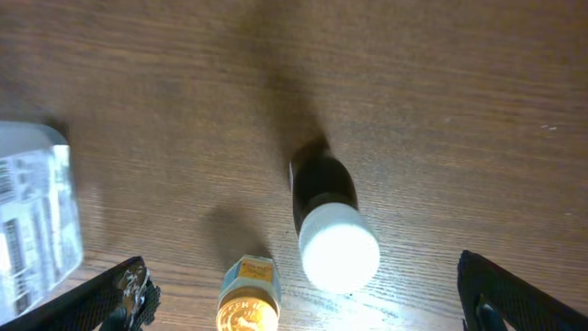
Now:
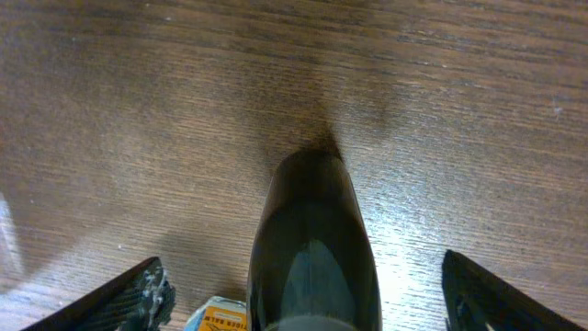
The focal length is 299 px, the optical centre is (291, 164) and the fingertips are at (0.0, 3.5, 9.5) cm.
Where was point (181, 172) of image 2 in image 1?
[228, 163]
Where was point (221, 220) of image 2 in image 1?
[253, 195]
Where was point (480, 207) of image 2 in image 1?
[415, 180]
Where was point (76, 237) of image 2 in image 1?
[148, 214]
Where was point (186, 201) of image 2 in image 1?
[229, 183]
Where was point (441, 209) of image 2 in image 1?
[391, 182]
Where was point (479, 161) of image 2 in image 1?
[410, 150]
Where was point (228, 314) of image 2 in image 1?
[257, 263]
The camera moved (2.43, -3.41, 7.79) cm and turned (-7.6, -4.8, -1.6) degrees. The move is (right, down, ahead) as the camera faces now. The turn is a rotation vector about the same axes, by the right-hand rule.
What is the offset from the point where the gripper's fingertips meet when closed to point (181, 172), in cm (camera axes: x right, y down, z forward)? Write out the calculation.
Same point in image 1: (228, 163)
Lens distortion: small
With the camera's turn undone = (228, 163) rotated by (7.6, 4.8, 1.6) degrees = (254, 122)
Disparity in x = 254 - 181 = 73 px
Pixels from centre = 254 - 291 = -37 px
Depth = (focal length × move right - pixels from centre × move ahead) / disparity = (299 × 2.43 - (-37) × 7.79) / 73 = (726.57 - (-288.23)) / 73 = 1014.8 / 73 = 13.9 cm
Right of the camera = (x - centre x) × depth / focal length = (181 - 291) × 13.9 / 299 = -5.1 cm
Down from the camera = (y - centre y) × depth / focal length = (172 - 164) × 13.9 / 299 = 0.4 cm
Offset = (right, down, depth) - fingertips = (-5.1, 0.4, 13.9) - (0.0, 3.5, 9.5) = (-5.1, -3.1, 4.4) cm
Between the fingers? no
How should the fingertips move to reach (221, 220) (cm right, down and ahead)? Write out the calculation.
Same point in image 1: (253, 195)
Lens distortion: small
With the camera's turn undone = (253, 195) rotated by (7.6, 4.8, 1.6) degrees = (278, 154)
Disparity in y = 154 - 220 = -66 px
Pixels from centre = 154 - 164 = -10 px
Depth = (focal length × move down - pixels from centre × move ahead) / disparity = (299 × (-3.41) - (-10) × 7.79) / (-66) = (-1019.59 - (-77.9)) / (-66) = -941.69 / (-66) = 14.3 cm
Right of the camera = (x - centre x) × depth / focal length = (221 - 291) × 14.3 / 299 = -3.3 cm
Down from the camera = (y - centre y) × depth / focal length = (220 - 164) × 14.3 / 299 = 2.7 cm
Offset = (right, down, depth) - fingertips = (-3.3, 2.7, 14.3) - (0.0, 3.5, 9.5) = (-3.3, -0.8, 4.8) cm
Between the fingers? no
